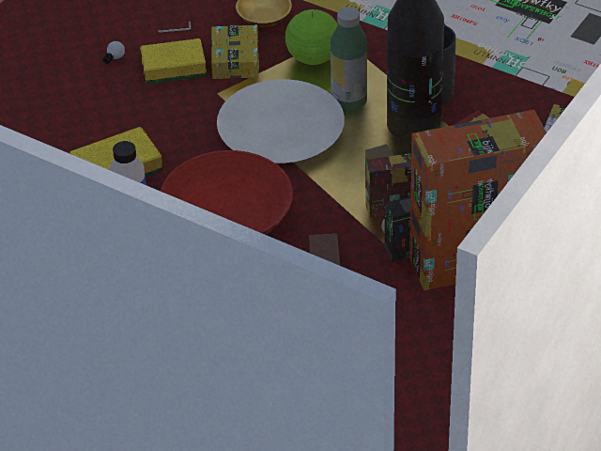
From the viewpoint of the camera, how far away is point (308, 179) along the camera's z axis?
2661mm

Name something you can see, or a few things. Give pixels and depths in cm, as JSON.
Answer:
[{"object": "box", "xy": [235, 52], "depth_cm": 281.6}, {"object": "bottle", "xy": [348, 60], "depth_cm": 270.1}]

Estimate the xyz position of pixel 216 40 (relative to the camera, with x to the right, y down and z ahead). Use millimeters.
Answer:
(-122, -269, 2836)

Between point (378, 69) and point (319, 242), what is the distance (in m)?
0.391

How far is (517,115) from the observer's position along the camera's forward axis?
2.416m

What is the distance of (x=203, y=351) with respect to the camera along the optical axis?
202.6 centimetres

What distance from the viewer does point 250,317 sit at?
1942mm

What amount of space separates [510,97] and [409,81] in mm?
205

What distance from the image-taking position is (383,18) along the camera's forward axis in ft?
14.365

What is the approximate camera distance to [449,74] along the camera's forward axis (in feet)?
8.978

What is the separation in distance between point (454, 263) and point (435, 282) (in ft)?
0.120

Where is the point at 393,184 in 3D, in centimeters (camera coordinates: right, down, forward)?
(12.3, -5.4, 256.8)

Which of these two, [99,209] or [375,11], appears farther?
[375,11]

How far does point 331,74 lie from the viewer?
9.022 feet

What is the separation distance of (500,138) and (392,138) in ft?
1.158

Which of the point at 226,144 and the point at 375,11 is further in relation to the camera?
the point at 375,11

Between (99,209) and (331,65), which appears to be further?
(331,65)

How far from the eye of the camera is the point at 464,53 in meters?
4.282
